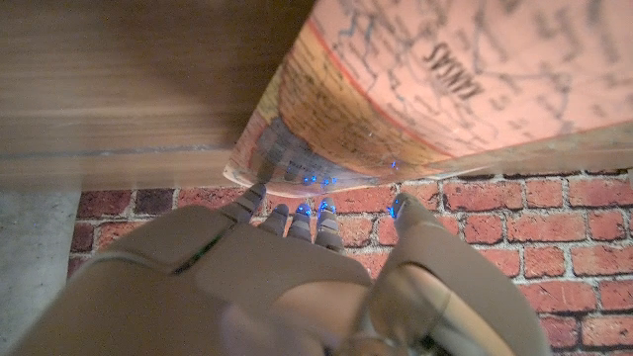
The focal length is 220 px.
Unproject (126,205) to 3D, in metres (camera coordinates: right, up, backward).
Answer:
(-0.431, -0.040, -0.488)

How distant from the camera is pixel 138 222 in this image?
483 mm

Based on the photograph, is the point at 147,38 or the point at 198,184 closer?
the point at 147,38

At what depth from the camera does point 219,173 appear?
0.361 metres

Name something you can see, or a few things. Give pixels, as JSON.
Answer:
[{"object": "map", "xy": [416, 89]}]

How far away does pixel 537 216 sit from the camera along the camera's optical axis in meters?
0.493

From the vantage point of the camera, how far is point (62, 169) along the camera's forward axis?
29.3 cm

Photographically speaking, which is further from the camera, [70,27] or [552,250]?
[552,250]

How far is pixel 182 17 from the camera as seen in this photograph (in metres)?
0.085

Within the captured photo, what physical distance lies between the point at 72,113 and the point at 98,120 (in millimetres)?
13

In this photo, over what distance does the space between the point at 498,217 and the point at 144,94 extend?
62.9cm

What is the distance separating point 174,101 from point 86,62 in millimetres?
41

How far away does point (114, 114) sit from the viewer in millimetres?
157

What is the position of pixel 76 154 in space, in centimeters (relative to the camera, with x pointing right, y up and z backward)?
(-26.6, 3.1, -24.0)

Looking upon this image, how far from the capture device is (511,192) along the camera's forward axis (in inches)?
19.57

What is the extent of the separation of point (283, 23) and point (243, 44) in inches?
0.87

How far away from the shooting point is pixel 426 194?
49.6 centimetres
